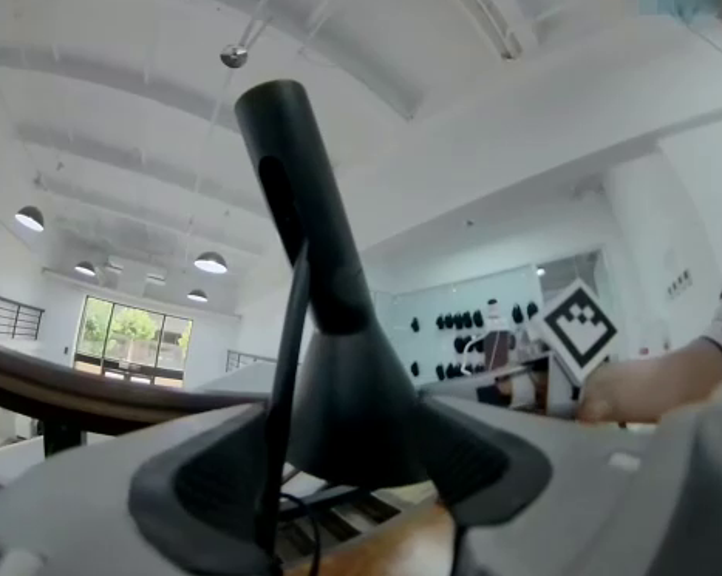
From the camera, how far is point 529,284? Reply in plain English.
The depth is 2.92 meters.
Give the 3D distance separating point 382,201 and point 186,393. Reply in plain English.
My estimate is 2.69 meters.
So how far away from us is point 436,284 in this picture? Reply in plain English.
The depth is 3.97 meters.
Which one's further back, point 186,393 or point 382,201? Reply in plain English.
It's point 382,201.
